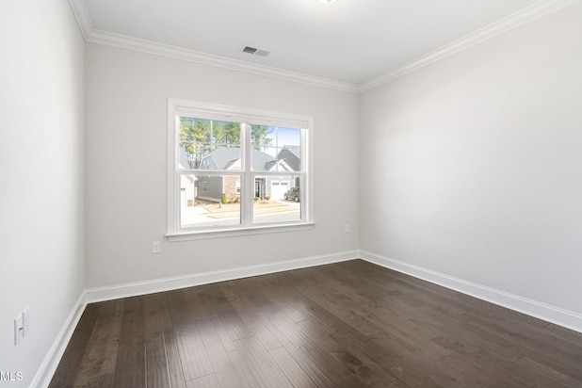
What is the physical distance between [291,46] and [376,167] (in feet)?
6.85

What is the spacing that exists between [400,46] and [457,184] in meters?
1.69

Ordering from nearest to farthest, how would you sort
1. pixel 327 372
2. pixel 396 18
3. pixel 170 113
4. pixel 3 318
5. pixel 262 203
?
1. pixel 3 318
2. pixel 327 372
3. pixel 396 18
4. pixel 170 113
5. pixel 262 203

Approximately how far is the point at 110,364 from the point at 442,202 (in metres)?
3.49

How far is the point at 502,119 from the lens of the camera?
2.74 meters

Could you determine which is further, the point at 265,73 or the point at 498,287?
the point at 265,73

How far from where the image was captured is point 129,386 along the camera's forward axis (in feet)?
5.51

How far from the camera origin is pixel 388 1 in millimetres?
2399

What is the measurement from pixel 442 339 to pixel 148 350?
221 centimetres

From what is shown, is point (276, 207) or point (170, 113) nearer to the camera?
point (170, 113)

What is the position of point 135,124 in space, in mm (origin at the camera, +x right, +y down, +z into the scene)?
(-1685, -749, 3047)

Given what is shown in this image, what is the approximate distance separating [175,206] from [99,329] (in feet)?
4.49

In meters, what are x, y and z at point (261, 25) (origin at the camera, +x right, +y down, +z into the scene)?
(-0.29, -1.66, 2.77)

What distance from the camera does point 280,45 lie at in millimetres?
3150

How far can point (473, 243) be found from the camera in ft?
9.91

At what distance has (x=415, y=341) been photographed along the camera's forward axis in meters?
2.15

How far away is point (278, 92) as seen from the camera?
3.86m

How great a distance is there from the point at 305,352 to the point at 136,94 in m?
3.02

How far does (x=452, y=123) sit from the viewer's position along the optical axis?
3.20 meters

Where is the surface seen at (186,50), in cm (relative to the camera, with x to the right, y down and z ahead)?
(-119, -165, 322)

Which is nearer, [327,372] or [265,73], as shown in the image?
[327,372]

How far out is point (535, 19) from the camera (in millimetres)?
2494

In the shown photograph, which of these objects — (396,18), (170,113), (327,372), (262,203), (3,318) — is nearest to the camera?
(3,318)
